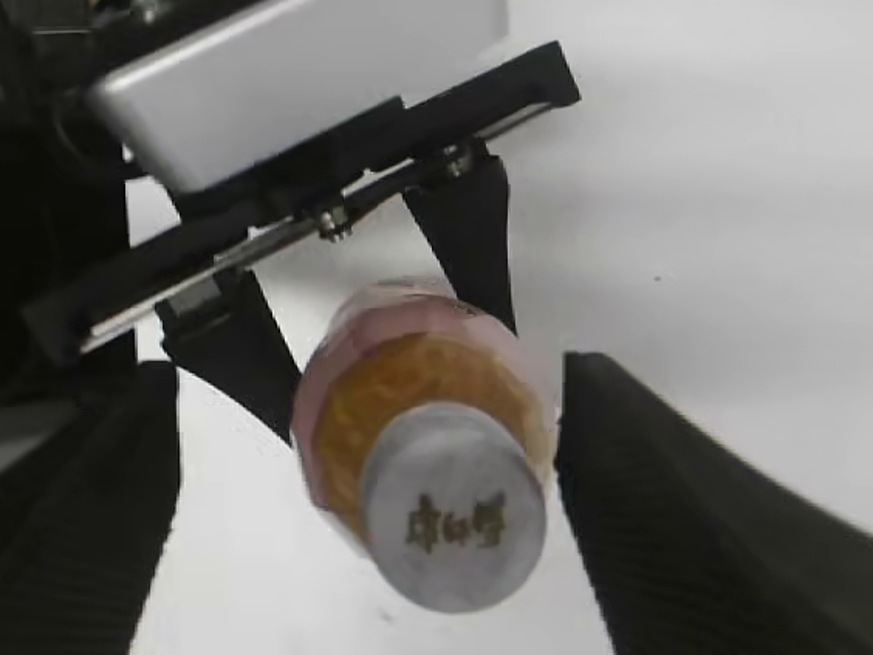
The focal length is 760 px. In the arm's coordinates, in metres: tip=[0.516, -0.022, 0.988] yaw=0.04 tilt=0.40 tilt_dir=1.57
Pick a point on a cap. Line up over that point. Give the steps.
Cap: pixel (451, 524)
Spot straight below the gripper: (367, 371)
Error right in the image ≈ 0.011 m
Error up in the image ≈ -0.016 m
Image right, in the arm's axes = (cos(yaw), sin(yaw)) = (cos(0.04), sin(0.04)) = (0.999, 0.040)
Image up, in the arm's axes = (-sin(yaw), cos(yaw)) = (-0.040, 0.999)
Move = error right × image right + error up × image up = 0.011 × (0.999, 0.040) + (-0.016) × (-0.040, 0.999) = (0.012, -0.016) m
Goal = tip + move = (0.516, -0.022) + (0.012, -0.016) = (0.528, -0.038) m
Distance to move = √(0.012² + (-0.016)²) = 0.02000 m
Lined up to begin with (within 0.02 m)? 0.02000 ≥ 0.02, so no
